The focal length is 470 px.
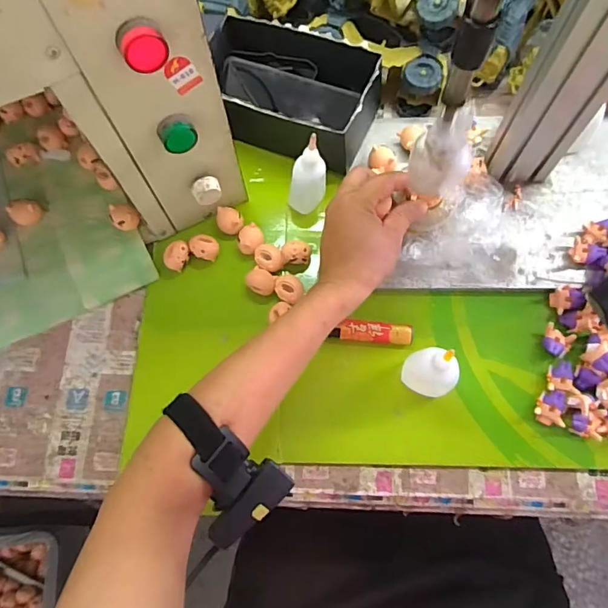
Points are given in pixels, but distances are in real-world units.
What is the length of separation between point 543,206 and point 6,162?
1.912 feet

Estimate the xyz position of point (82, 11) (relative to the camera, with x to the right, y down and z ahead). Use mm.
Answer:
(-125, -165, 266)

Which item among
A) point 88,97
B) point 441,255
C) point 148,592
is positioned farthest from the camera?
point 441,255

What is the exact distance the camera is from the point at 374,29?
1.726 feet

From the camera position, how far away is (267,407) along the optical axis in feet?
1.182

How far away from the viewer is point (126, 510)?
0.962 ft

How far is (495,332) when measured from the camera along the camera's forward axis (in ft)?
1.499

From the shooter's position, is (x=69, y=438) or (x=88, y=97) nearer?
(x=88, y=97)

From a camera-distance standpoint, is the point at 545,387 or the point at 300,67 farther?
the point at 300,67

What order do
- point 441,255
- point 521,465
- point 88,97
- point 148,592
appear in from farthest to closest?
point 441,255 > point 521,465 > point 88,97 > point 148,592

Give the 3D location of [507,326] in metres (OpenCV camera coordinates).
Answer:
(0.198, 0.022, 0.458)

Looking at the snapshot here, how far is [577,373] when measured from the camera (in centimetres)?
43.2

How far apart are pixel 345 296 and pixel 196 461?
0.550 ft

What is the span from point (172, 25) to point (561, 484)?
47.0 cm

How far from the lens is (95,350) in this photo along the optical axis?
46.7cm

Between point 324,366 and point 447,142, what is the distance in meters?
0.224

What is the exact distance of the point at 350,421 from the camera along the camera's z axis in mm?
443

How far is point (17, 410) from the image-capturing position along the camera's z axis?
45.2 cm

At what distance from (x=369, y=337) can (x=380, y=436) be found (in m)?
0.094

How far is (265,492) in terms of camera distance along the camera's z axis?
0.356m

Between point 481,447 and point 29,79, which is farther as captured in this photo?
point 481,447

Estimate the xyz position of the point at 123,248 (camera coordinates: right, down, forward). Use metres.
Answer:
(-0.186, -0.057, 0.483)

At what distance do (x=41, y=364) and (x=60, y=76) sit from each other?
0.932 feet
